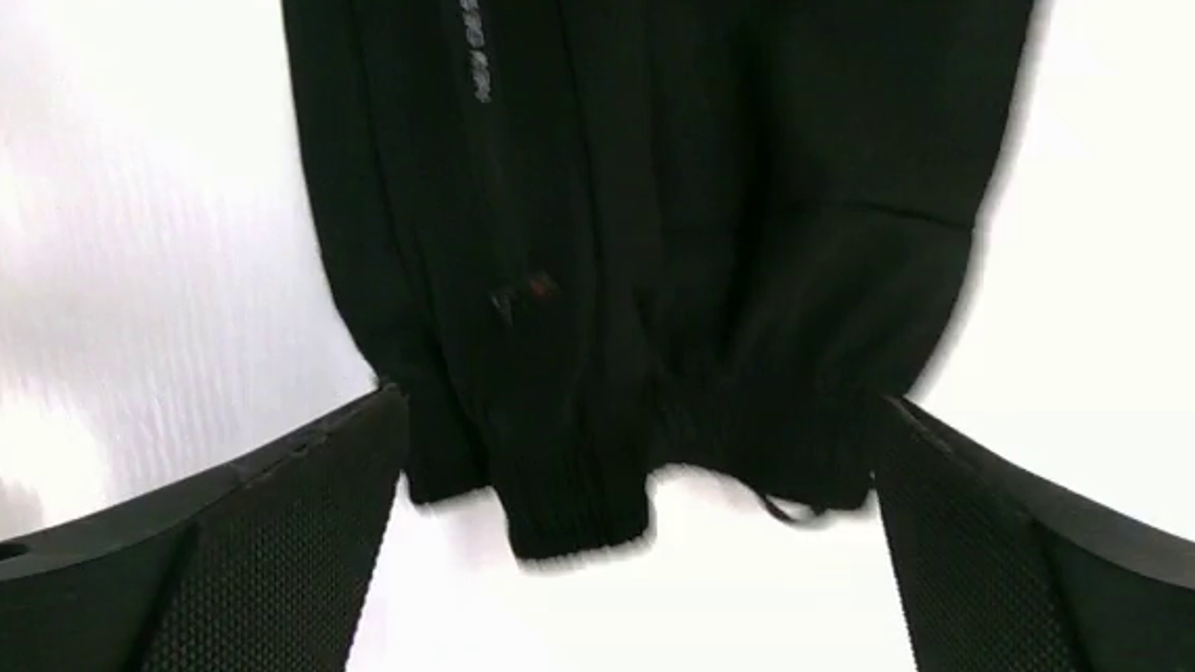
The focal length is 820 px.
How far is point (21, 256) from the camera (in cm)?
20.3
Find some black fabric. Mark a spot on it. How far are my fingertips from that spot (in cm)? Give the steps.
Where the fingertips would meet: at (635, 409), depth ≈ 14.9 cm
Black fabric: at (656, 78), depth ≈ 24.4 cm
Forward = object depth − fingertip depth = 24.4 − 14.9 = 9.5 cm
Right of the fingertips ≈ 0.2 cm
Down from the fingertips ≈ -8.6 cm
Distance = √(forward² + right² + down²) = √(9.5² + 0.2² + (-8.6)²) = 12.8 cm
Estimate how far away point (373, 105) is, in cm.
21.6
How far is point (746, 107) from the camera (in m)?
0.258
